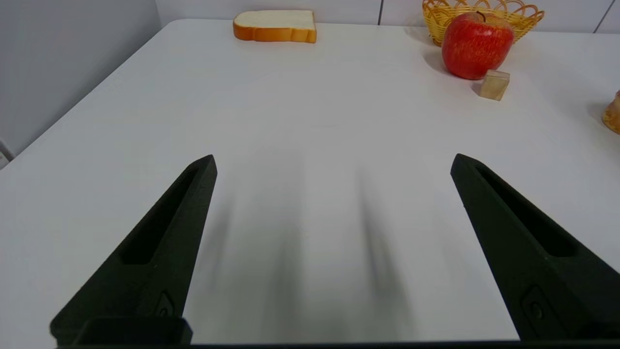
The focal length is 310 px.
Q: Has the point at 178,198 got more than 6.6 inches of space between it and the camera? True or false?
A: false
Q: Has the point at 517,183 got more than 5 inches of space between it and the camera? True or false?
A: true
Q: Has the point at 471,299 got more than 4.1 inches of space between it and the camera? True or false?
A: true
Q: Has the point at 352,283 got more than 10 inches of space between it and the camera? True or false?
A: false
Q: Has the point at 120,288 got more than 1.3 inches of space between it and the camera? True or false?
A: true
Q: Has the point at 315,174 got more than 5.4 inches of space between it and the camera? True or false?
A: true
